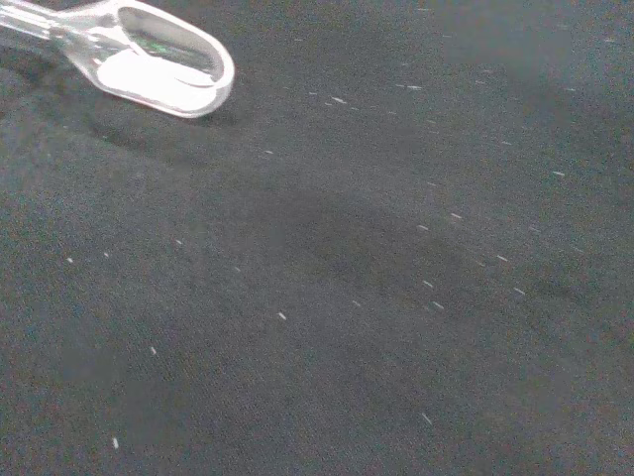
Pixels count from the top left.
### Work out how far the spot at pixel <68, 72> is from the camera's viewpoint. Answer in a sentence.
I'd say 24.3 cm.

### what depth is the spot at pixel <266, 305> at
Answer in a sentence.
The spot at pixel <266, 305> sits about 18.5 cm away.

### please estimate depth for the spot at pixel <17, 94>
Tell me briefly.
Somewhere near 23.0 cm.

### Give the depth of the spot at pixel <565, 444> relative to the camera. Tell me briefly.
Roughly 17.0 cm.

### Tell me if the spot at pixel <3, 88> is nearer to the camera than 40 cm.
yes

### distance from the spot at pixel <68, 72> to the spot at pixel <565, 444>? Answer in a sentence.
My estimate is 22.1 cm.

